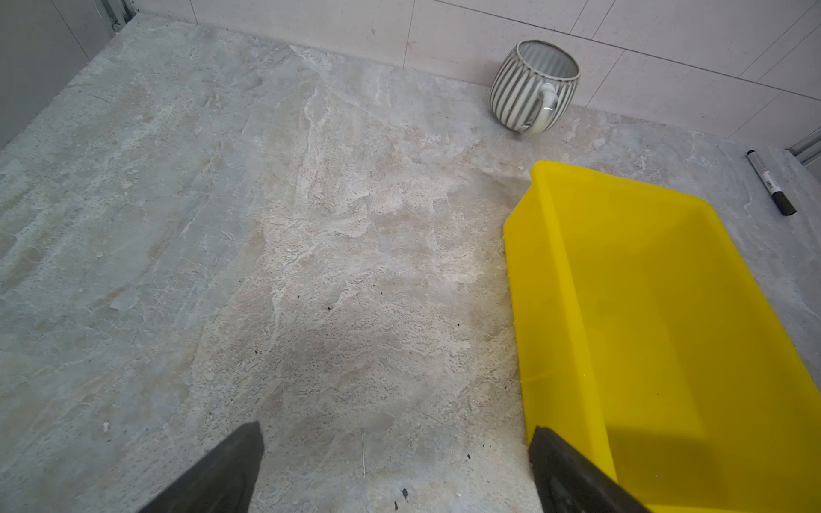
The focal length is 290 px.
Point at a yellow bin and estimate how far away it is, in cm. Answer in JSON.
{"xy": [665, 376], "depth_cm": 25.1}
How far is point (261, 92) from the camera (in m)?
0.329
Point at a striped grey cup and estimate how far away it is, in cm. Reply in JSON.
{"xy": [537, 77], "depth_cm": 32.0}
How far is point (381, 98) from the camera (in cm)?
36.3
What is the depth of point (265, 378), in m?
0.192
